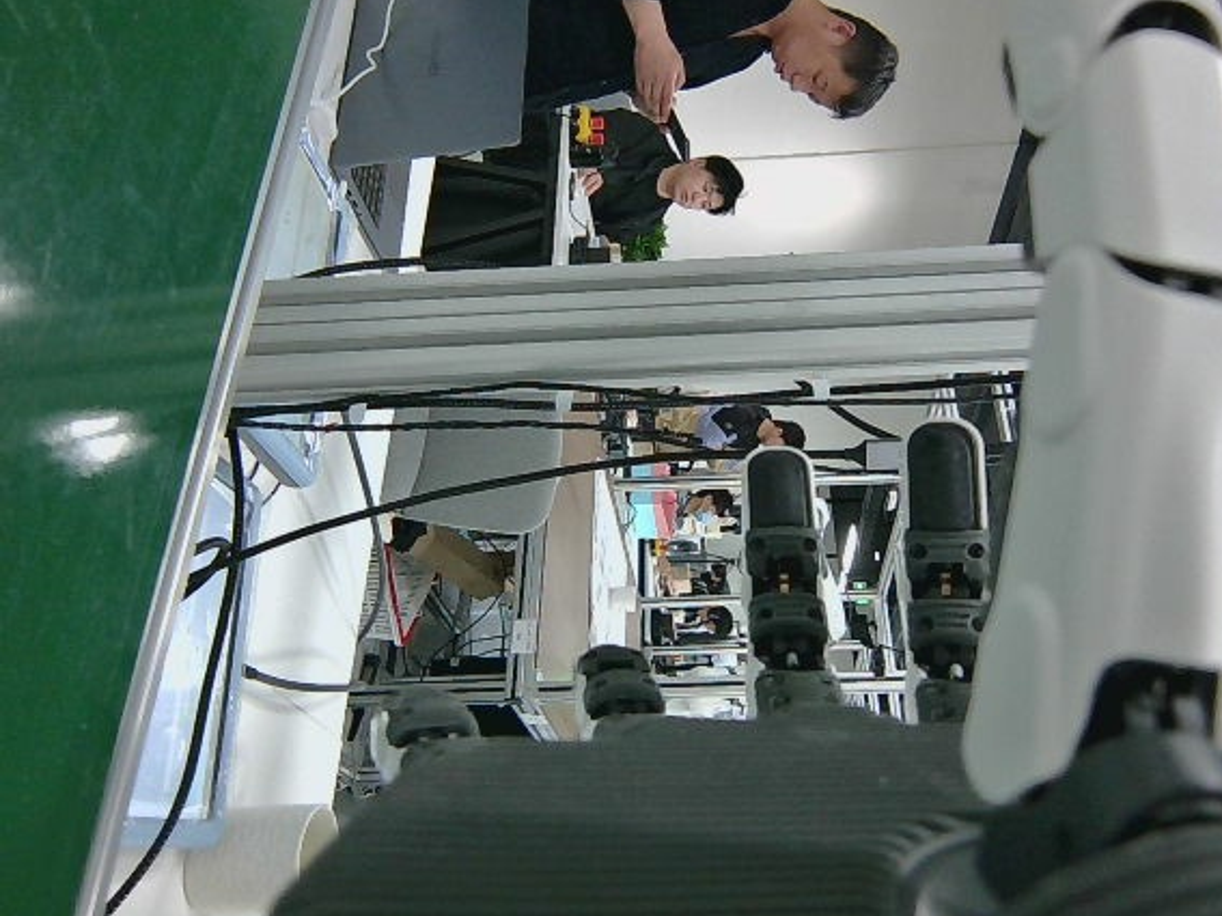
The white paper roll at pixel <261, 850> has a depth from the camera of 0.75m.
